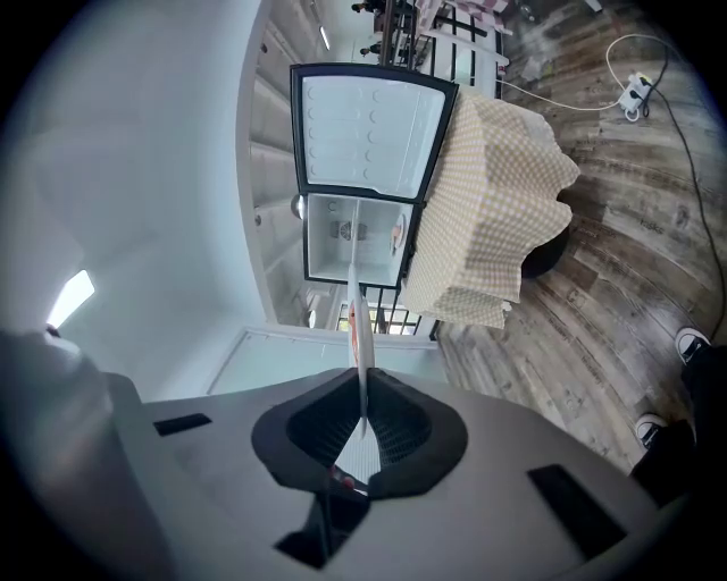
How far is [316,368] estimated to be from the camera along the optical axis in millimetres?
1616

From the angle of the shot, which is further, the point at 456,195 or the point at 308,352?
the point at 308,352

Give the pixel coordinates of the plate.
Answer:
(356, 329)

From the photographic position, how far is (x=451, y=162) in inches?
16.00

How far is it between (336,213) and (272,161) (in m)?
4.136

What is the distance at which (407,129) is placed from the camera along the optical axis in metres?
0.391

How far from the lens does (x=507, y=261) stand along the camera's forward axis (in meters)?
0.389

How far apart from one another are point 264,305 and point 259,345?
0.491m

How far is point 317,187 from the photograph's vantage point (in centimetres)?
55.5

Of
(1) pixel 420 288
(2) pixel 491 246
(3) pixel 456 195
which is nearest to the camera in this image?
(2) pixel 491 246

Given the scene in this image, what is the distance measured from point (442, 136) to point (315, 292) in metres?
5.235

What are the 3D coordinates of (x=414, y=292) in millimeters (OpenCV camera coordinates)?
(209, 22, 720)

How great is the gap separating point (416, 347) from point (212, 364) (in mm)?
2302

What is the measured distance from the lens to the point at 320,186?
553 millimetres

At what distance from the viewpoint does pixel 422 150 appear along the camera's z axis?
0.433 m

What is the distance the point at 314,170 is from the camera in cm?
51.1

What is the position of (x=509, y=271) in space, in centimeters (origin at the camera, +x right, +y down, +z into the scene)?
(40.4, -4.3, 40.0)

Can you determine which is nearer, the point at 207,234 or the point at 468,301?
the point at 468,301
